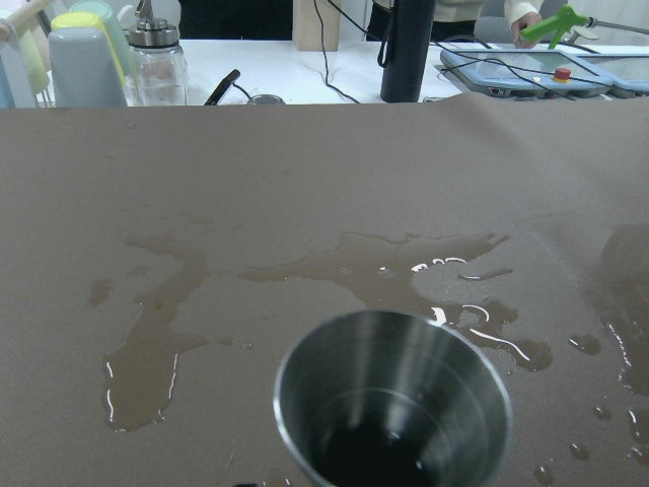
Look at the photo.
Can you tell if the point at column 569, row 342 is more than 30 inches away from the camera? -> no
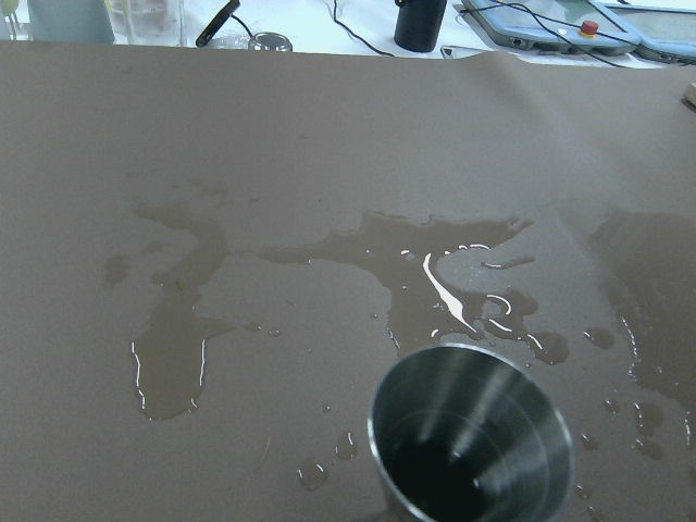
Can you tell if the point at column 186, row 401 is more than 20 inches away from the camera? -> no
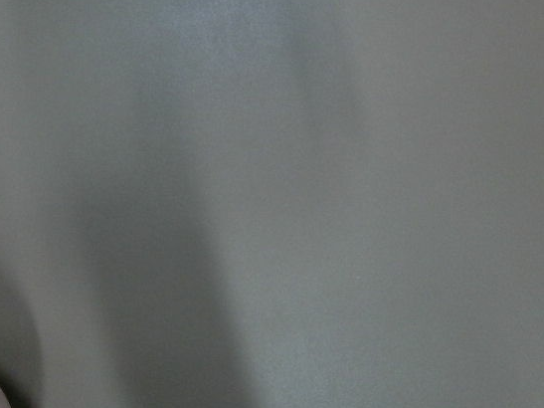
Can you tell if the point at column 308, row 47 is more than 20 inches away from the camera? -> no
